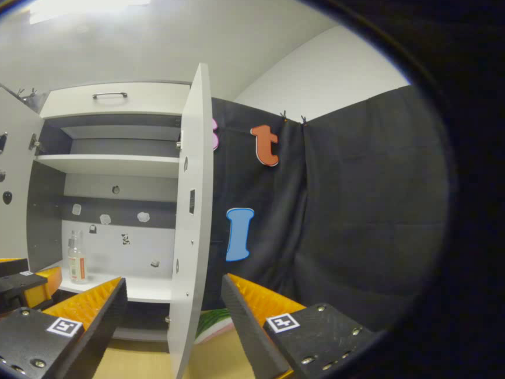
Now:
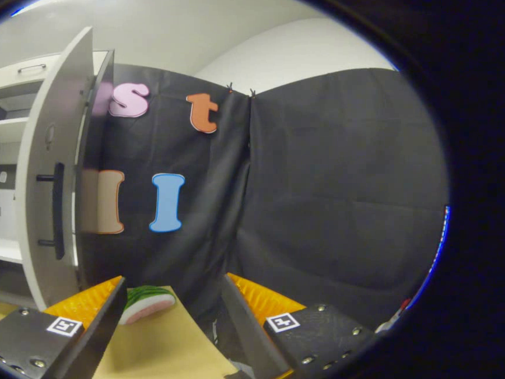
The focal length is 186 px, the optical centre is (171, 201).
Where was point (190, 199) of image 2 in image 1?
[258, 230]
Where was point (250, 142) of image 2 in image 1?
[306, 172]
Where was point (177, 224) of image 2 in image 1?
[246, 253]
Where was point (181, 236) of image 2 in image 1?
[249, 263]
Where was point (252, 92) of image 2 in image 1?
[303, 119]
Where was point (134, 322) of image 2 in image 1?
[210, 340]
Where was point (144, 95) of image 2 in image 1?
[214, 130]
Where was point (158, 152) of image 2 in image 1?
[231, 187]
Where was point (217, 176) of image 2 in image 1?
[281, 207]
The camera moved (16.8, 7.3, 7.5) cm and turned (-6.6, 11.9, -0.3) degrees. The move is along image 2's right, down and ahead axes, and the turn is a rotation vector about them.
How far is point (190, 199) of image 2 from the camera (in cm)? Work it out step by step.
Match in image 1: (258, 230)
Lens distortion: too large to triangulate
Estimated depth ≈ 89.9 cm
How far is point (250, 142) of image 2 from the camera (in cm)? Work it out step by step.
Match in image 1: (306, 172)
Lens distortion: too large to triangulate
Estimated depth ≈ 95.8 cm
